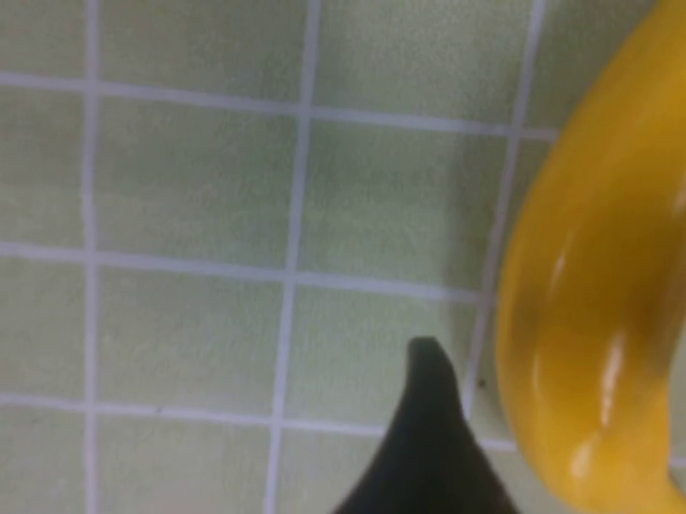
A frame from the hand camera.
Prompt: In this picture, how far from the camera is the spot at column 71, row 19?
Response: 14.7 cm, roughly.

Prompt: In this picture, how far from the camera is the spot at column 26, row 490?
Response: 17.6 cm, roughly.

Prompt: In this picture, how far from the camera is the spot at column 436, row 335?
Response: 16.6 cm, roughly.

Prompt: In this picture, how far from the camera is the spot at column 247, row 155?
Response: 15.4 cm, roughly.

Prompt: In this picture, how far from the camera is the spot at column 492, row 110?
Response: 15.3 cm, roughly.

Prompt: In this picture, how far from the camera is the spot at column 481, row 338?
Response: 16.7 cm, roughly.

